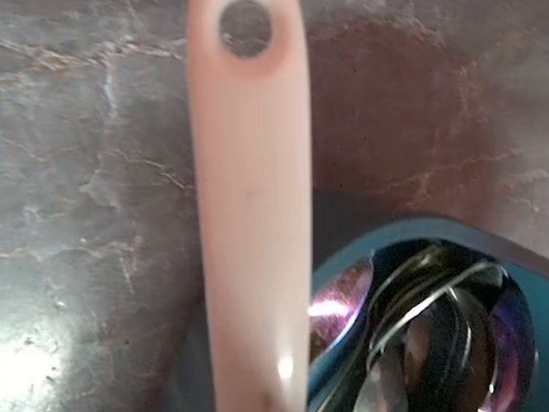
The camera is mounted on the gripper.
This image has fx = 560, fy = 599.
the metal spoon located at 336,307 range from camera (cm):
20
